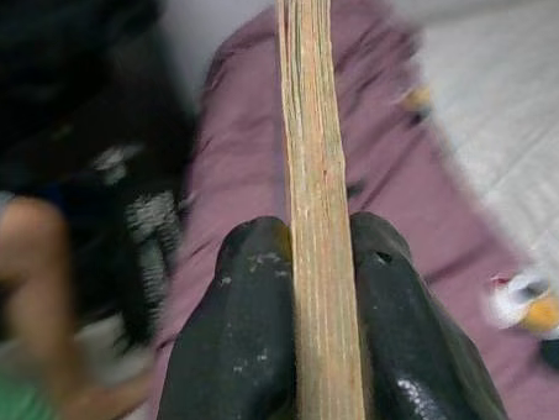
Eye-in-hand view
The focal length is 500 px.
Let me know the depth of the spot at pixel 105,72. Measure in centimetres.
97.8 centimetres

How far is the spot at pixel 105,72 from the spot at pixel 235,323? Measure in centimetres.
101.3 centimetres

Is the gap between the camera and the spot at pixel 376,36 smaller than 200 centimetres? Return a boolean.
true

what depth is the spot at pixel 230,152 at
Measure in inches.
35.9 inches

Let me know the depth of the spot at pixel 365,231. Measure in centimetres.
8.3 centimetres

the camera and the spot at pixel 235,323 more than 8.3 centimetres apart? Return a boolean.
false

